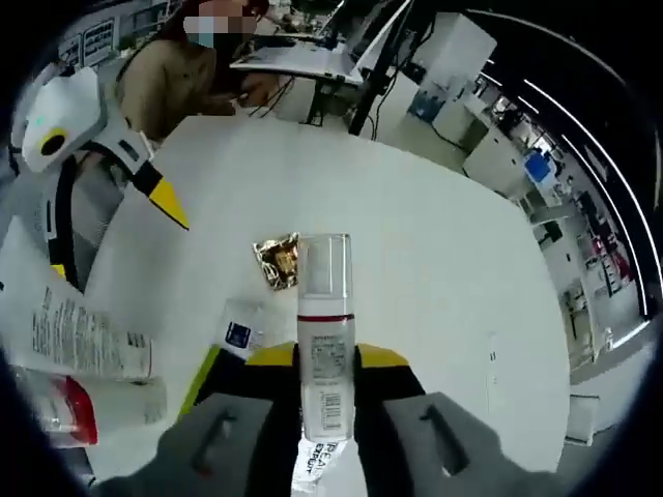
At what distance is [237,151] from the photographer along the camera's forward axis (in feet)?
1.041

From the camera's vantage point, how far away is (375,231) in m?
0.306

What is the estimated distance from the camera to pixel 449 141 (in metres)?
2.811

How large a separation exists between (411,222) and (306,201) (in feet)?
0.574

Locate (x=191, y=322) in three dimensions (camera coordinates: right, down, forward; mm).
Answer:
(-138, 74, 176)

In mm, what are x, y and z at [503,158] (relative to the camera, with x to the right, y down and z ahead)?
(1917, -982, 1682)

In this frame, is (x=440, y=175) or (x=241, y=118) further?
(x=440, y=175)

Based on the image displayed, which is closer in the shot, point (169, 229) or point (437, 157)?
point (169, 229)

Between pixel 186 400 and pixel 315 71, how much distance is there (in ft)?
1.695

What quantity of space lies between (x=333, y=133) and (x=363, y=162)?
104 millimetres

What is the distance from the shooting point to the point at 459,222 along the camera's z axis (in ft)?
1.288

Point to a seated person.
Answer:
[176, 71]

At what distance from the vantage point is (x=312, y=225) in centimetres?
28.0

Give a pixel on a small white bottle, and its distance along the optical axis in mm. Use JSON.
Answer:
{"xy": [325, 342], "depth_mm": 99}

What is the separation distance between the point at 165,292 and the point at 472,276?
0.449 meters

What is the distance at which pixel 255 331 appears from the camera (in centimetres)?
19.2

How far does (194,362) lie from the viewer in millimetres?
157

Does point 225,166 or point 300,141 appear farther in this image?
point 300,141

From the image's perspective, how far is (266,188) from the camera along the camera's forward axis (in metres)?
0.292
